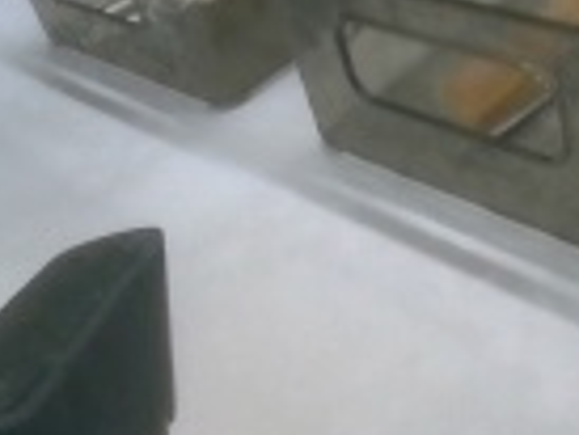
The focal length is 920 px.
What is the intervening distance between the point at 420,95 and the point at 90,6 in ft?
0.53

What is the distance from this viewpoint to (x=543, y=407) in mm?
226

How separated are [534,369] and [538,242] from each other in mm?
50

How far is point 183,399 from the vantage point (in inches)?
10.37

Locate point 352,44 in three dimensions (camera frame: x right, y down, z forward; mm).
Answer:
(24, -63, 337)

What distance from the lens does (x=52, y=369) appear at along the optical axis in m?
0.07

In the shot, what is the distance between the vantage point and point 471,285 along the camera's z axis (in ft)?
0.87

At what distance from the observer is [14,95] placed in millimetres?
440

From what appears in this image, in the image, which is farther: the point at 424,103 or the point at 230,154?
the point at 230,154

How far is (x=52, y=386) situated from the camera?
71 millimetres

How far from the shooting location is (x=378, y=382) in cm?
24.7

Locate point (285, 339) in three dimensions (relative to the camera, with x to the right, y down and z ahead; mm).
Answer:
(0, 36, 270)

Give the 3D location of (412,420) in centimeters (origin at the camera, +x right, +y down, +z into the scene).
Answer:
(3.2, 5.2, 23.5)

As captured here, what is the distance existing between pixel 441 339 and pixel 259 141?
13.1 cm

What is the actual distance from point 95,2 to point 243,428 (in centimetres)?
23.0

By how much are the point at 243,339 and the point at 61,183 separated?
0.426 feet

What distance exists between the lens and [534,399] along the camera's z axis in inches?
8.98

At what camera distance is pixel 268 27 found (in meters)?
0.37

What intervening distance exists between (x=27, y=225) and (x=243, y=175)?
8.3cm
